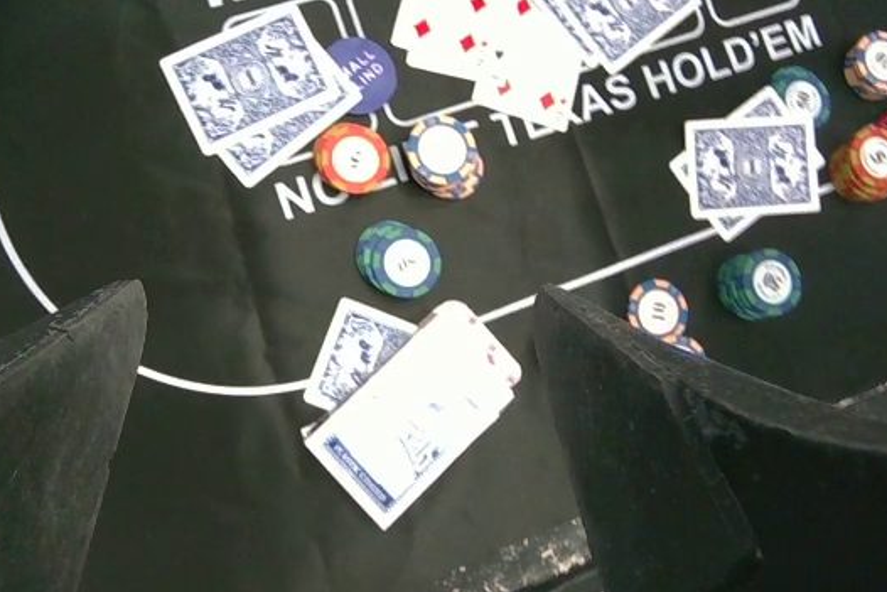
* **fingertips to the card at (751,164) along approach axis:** 22.2 cm
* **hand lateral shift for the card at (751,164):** right 26.6 cm
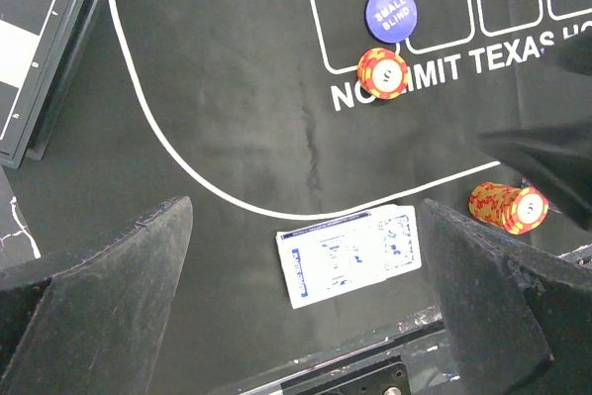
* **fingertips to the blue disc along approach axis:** 23.3 cm
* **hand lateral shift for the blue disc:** right 7.1 cm
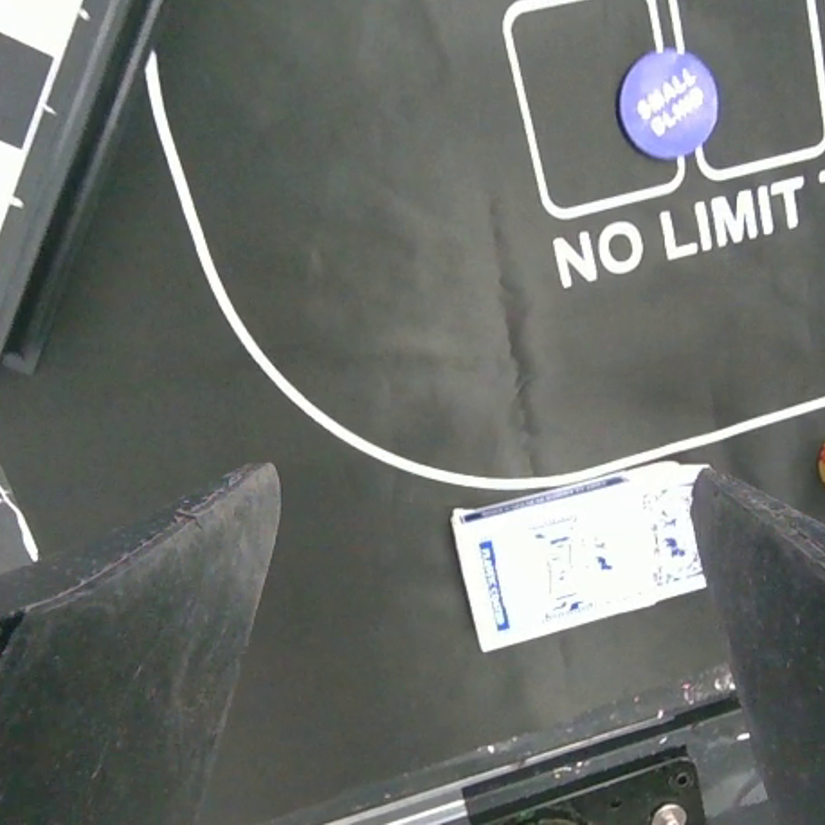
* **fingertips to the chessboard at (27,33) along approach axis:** 17.4 cm
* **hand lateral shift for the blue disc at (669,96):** right 8.2 cm
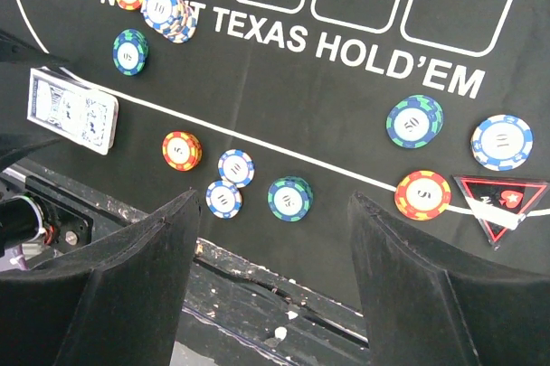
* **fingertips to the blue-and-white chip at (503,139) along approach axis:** 10.1 cm
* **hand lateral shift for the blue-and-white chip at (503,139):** right 17.6 cm
